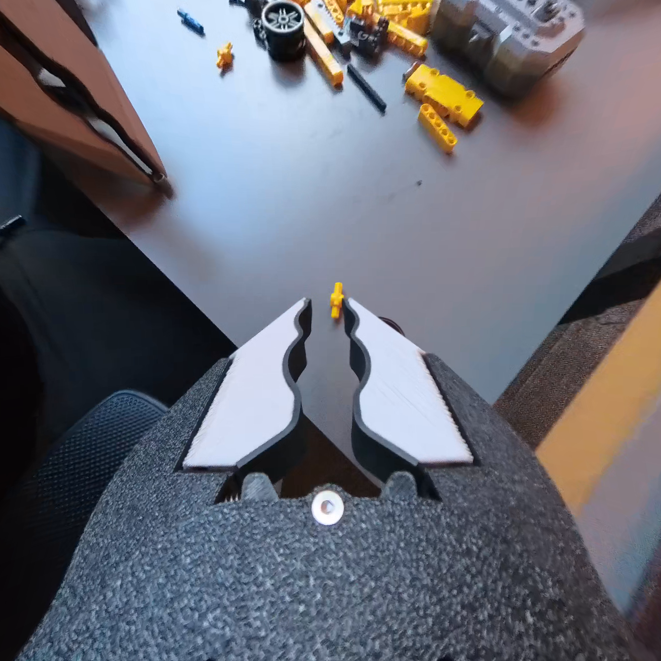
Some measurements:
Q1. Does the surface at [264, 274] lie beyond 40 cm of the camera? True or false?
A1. False.

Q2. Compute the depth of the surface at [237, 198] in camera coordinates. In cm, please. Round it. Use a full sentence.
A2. The camera is separated from the surface at [237, 198] by 19 cm.

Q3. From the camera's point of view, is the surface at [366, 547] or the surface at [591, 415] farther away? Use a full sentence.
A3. Of the surface at [591, 415] and the surface at [366, 547], the one sitting further away is the surface at [591, 415].

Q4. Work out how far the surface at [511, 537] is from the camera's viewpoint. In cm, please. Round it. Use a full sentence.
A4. The distance from the camera to the surface at [511, 537] is 5 cm.

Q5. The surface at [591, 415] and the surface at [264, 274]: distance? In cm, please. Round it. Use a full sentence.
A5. The surface at [591, 415] and the surface at [264, 274] sit about 18 cm from each other.

